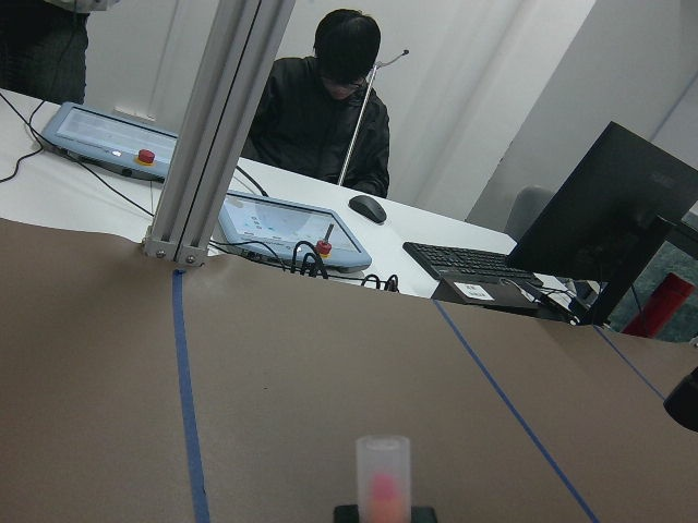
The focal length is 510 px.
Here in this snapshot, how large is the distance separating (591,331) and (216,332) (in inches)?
29.80

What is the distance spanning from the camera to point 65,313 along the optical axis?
0.449 metres

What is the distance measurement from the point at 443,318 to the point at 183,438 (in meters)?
0.452

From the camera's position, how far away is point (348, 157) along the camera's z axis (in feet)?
5.308

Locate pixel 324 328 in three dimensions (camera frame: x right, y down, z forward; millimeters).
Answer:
(-29, 77, 601)

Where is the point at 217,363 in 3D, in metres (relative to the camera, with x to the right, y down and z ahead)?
(-0.124, 0.094, 0.476)

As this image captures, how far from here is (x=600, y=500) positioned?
543 mm

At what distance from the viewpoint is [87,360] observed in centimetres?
41.5

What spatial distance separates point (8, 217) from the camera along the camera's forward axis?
0.702m

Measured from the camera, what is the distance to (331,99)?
5.356ft

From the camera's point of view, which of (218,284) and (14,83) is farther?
(14,83)

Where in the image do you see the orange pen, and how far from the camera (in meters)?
(383, 479), 0.149 meters

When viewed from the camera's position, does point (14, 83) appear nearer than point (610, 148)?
No

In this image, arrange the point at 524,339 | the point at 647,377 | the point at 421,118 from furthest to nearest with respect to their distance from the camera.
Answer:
the point at 421,118 → the point at 647,377 → the point at 524,339

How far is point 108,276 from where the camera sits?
513mm

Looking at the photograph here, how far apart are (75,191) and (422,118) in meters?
2.088

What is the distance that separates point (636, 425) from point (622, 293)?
0.434 meters

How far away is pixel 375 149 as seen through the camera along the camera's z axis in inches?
69.08
